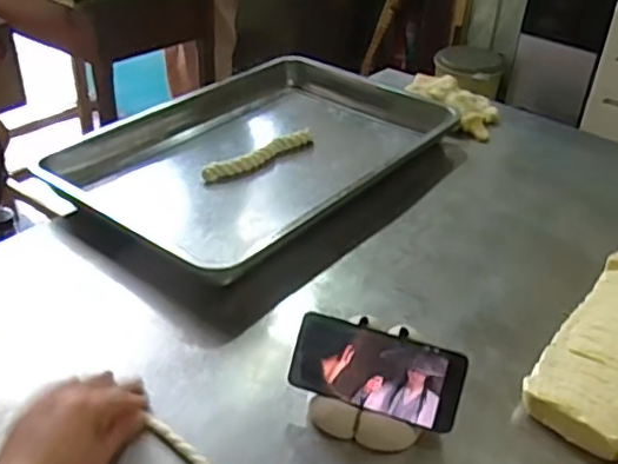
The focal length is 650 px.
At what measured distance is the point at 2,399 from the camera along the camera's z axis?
682mm

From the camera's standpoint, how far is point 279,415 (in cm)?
65.8

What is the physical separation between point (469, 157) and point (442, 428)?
1.964 ft

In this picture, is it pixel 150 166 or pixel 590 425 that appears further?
pixel 150 166

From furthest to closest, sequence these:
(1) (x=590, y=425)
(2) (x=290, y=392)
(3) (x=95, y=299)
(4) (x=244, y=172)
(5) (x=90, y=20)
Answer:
(5) (x=90, y=20) → (4) (x=244, y=172) → (3) (x=95, y=299) → (2) (x=290, y=392) → (1) (x=590, y=425)

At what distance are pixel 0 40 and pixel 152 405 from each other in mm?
1386

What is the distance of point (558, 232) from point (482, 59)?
1.835 meters

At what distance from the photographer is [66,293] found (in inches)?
35.24

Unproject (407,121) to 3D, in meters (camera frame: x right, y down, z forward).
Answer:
(0.181, -0.202, 1.201)

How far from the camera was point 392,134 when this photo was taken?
1166 mm

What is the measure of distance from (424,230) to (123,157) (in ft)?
1.709

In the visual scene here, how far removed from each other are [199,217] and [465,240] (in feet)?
1.268

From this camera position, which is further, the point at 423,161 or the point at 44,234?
the point at 423,161

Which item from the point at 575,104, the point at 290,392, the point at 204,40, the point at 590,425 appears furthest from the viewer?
the point at 575,104

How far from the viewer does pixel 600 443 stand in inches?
23.85

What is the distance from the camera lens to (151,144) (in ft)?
3.734

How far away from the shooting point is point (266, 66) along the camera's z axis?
4.405 ft

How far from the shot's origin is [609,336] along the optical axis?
69.7 cm

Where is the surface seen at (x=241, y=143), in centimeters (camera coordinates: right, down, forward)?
(-12.2, -16.1, 118.5)

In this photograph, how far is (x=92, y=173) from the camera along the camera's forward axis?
3.486ft

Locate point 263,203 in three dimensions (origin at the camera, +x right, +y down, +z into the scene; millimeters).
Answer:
(-70, -44, 990)

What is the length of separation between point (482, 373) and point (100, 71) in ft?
3.973

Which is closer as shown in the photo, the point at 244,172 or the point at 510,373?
the point at 510,373
